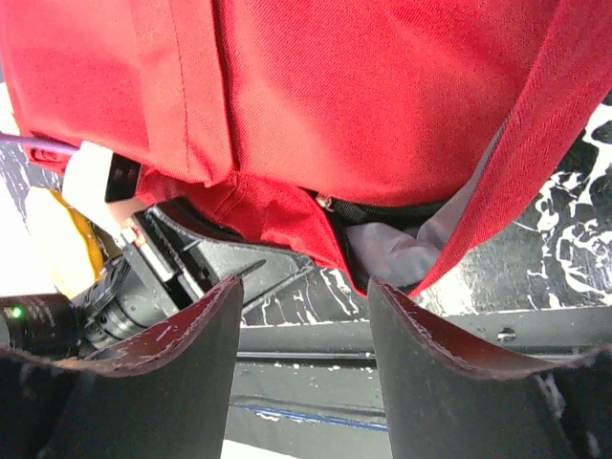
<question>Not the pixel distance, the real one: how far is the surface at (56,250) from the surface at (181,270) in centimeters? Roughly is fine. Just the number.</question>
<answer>45</answer>
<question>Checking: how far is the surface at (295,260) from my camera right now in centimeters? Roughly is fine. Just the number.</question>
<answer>26</answer>
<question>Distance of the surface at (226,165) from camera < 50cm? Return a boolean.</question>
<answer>True</answer>
